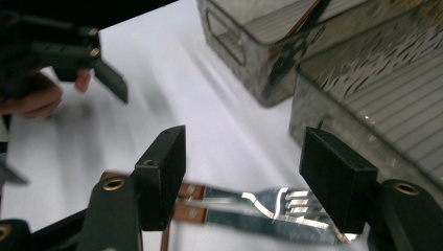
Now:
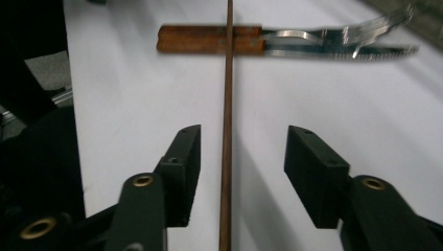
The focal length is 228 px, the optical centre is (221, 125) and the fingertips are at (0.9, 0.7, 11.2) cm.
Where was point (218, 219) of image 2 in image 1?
out of view
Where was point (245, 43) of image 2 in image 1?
[185, 210]
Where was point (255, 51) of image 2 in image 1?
[195, 221]
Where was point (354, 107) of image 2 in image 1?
out of view
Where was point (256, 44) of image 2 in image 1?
[197, 212]
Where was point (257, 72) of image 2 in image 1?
[198, 246]
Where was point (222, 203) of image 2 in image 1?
out of view
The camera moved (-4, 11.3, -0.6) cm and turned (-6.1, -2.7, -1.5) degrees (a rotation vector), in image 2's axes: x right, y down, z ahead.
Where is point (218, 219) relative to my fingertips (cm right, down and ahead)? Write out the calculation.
Same point in image 1: out of view, so can't triangulate
Depth by eye: about 13.0 cm
Right of the camera = (x - centre x) * depth / focal length = (218 - 221) * 13.0 / 228 = -0.2 cm
Down from the camera = (y - centre y) * depth / focal length = (219 - 125) * 13.0 / 228 = 5.4 cm
From the fingertips = (right, down, depth) - fingertips = (-0.2, 5.4, 13.0) - (0.9, 0.7, 11.2) = (-1.1, 4.7, 1.8) cm
Between the fingers? no
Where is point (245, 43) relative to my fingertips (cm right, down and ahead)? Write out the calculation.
Same point in image 1: (185, 210)
Lens distortion: small
Without the rotation = (185, 210) rotated by (6.1, 2.7, 1.5) degrees = (195, 182)
Parallax in y = 182 - 43 = 139 px
Pixels from centre = 182 - 125 = 57 px
Depth = (focal length * move down - pixels from centre * move ahead) / parallax = (228 * 11.3 - 57 * (-0.6)) / 139 = (2576.4 - (-34.2)) / 139 = 2610.6 / 139 = 18.8 cm
Right of the camera = (x - centre x) * depth / focal length = (245 - 221) * 18.8 / 228 = 2.0 cm
Down from the camera = (y - centre y) * depth / focal length = (43 - 125) * 18.8 / 228 = -6.8 cm
From the fingertips = (right, down, depth) - fingertips = (2.0, -6.8, 18.8) - (0.9, 0.7, 11.2) = (1.1, -7.5, 7.6) cm
Between the fingers? no
